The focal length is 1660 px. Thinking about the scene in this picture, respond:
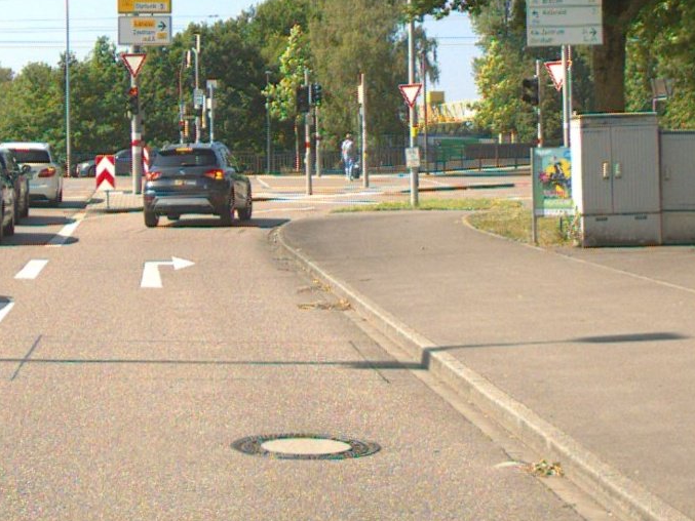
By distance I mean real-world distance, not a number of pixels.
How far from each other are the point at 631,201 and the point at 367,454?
13.6m

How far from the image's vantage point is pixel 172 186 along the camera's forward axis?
30915 millimetres

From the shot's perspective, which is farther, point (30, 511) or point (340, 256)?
point (340, 256)

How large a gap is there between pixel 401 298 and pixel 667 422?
275 inches

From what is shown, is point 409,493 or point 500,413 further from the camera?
point 500,413

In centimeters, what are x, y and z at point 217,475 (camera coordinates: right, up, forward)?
(-62, -98, 795)

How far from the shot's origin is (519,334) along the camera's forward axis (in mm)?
12735

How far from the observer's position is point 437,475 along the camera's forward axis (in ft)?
26.3

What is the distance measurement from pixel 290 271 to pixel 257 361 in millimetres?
8697

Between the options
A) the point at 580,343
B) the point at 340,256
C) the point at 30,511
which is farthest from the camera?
the point at 340,256

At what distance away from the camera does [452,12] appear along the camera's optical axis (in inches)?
1223

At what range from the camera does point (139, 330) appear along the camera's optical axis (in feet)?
46.1

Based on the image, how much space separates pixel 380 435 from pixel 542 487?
4.75 feet

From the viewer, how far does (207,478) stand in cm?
784

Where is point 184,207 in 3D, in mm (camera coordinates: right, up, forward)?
(-3069, 932, 30991)

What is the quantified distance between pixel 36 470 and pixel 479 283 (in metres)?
9.49

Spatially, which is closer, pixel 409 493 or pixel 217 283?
pixel 409 493

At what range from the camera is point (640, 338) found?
12.3 m

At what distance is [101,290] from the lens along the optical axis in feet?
58.6

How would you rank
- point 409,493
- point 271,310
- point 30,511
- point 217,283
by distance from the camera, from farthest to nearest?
point 217,283 > point 271,310 > point 409,493 > point 30,511

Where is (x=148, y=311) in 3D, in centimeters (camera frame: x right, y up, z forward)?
(-188, -46, 1568)

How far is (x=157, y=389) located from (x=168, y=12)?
4031 cm

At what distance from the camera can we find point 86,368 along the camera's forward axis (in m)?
11.5
